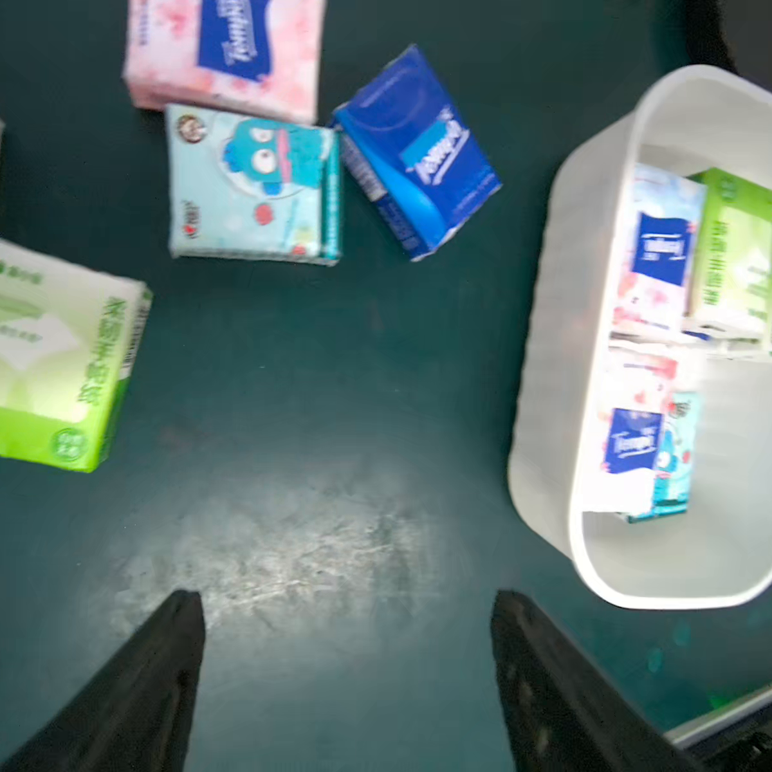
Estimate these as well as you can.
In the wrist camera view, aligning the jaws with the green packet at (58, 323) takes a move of eleven centimetres left and three centimetres up.
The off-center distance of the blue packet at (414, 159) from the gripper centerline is three centimetres right.
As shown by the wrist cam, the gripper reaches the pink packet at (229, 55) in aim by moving up.
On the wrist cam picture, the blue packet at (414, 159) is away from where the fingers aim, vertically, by eight centimetres up.
